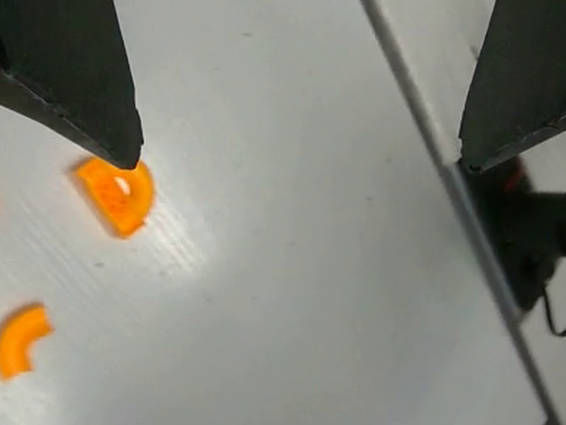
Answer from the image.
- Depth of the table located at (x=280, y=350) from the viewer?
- 0.41m
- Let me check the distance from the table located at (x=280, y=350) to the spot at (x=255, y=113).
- 0.17m
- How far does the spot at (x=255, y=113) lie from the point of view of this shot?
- 0.39m
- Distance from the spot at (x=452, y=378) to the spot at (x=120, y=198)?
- 0.37m
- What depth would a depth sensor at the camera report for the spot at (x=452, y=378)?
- 0.54m
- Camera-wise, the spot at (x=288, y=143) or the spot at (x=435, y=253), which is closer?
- the spot at (x=288, y=143)
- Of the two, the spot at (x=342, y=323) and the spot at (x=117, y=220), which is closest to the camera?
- the spot at (x=117, y=220)
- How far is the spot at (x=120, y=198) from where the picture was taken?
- 0.33m
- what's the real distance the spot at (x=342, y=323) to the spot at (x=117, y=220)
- 0.20m
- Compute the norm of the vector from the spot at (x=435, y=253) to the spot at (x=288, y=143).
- 0.19m
